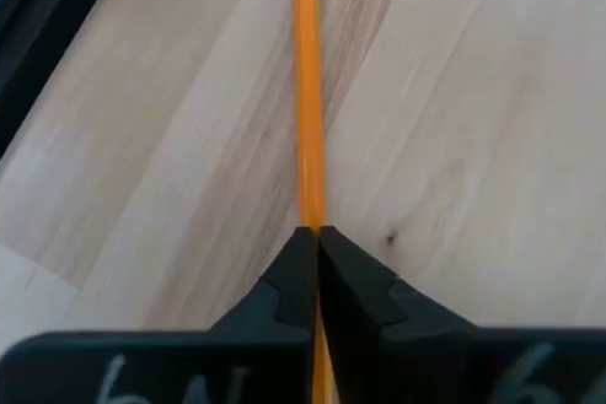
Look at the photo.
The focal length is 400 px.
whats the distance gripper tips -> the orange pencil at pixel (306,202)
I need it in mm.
15

